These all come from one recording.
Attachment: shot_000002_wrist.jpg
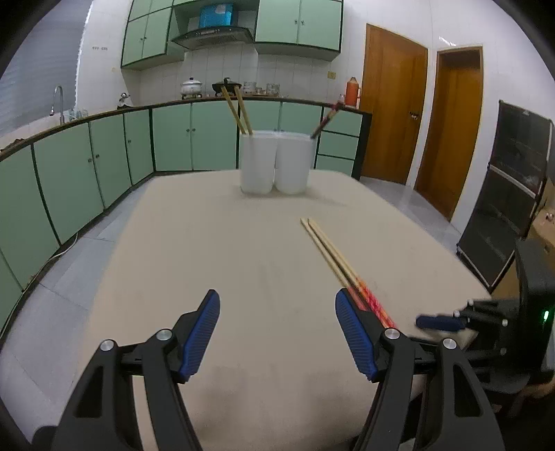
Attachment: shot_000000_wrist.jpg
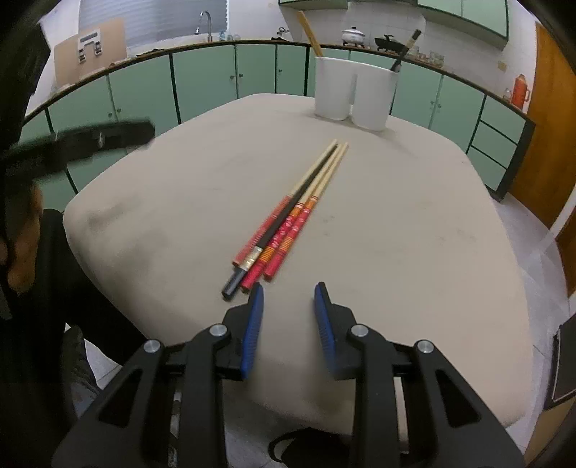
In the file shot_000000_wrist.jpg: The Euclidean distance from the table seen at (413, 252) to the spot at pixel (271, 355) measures 5.3 inches.
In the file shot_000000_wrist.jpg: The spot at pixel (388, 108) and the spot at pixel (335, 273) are 13.7 inches apart.
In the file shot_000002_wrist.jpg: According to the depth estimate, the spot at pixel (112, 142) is 46.6 inches from the camera.
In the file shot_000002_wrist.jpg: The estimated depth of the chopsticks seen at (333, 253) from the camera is 11.2 inches.
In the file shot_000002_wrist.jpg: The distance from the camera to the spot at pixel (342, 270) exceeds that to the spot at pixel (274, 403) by 5.3 inches.
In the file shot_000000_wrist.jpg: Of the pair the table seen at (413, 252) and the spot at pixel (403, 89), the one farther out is the spot at pixel (403, 89).
